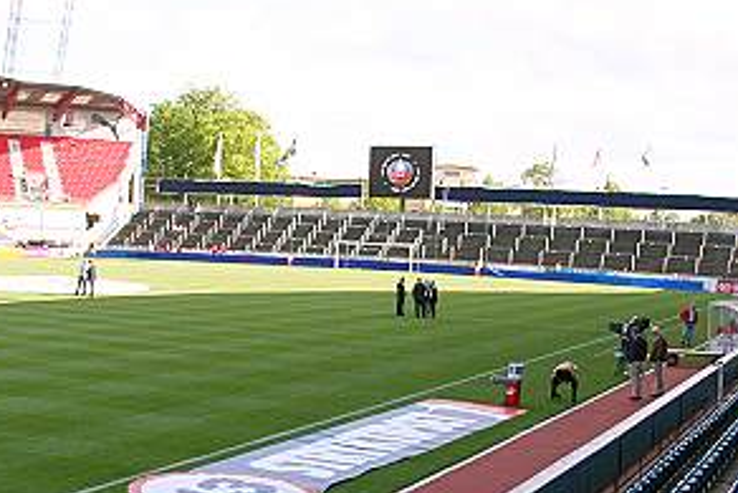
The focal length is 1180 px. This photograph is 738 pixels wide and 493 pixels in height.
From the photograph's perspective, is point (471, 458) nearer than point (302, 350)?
Yes

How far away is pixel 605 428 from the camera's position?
21.0m

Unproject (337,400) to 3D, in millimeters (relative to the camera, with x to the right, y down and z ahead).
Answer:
(-612, 2992, 22785)

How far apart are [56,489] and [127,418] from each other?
5029mm

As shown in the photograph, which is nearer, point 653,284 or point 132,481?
point 132,481

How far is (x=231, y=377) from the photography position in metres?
24.8

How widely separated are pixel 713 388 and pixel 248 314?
1986 centimetres

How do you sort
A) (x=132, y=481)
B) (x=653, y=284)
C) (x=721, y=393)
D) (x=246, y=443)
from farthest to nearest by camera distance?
(x=653, y=284), (x=721, y=393), (x=246, y=443), (x=132, y=481)

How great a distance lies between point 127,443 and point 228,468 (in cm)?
209

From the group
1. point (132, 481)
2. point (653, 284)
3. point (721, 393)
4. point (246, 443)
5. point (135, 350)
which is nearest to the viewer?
point (132, 481)

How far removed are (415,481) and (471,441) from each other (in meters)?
3.32

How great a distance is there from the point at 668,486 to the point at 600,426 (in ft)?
19.6

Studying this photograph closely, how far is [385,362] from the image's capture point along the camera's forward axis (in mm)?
28700

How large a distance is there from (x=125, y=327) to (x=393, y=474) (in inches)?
726

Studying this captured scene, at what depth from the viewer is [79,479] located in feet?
50.4

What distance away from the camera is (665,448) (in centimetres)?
1889

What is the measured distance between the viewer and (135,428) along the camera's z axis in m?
18.9

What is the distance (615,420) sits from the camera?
21.9 meters

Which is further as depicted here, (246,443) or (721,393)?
(721,393)

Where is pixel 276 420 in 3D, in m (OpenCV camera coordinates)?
(-1.60, 3.03, 20.37)

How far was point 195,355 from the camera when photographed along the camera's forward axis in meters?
28.1

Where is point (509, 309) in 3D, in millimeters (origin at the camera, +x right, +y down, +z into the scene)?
(5646, 2564, 47625)

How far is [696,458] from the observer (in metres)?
17.2
